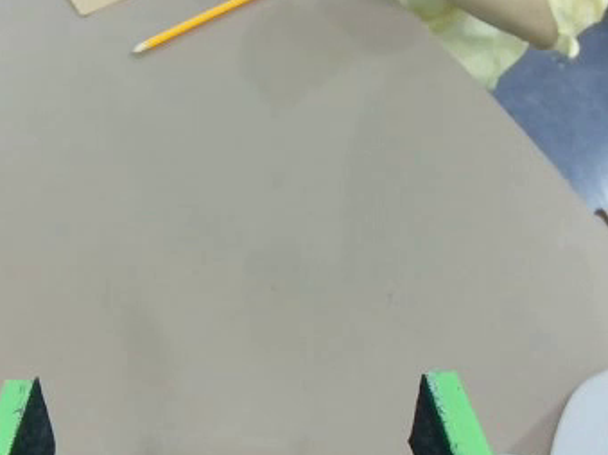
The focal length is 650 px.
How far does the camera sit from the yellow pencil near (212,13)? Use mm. about 576mm
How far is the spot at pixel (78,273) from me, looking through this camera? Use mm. about 466mm
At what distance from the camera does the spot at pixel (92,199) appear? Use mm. about 492mm
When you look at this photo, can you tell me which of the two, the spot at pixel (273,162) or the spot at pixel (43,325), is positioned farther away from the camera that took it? the spot at pixel (273,162)
